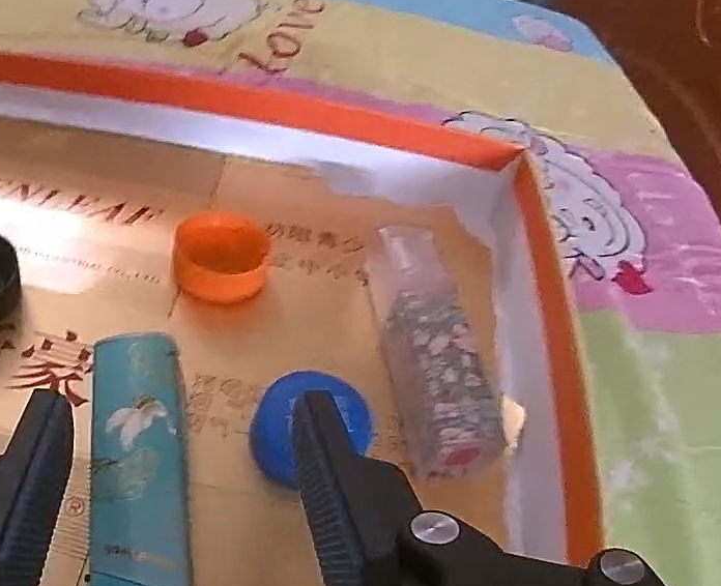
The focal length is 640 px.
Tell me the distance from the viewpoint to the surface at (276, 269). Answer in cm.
20.2 centimeters, roughly.
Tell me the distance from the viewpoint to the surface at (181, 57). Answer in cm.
29.6 centimeters, roughly.
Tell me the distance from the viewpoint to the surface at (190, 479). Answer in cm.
14.7 centimeters, roughly.
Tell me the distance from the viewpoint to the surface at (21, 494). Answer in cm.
7.7 centimeters, roughly.
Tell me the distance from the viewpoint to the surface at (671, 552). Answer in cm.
16.9 centimeters, roughly.
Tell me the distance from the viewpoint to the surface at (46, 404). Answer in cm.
9.7 centimeters, roughly.
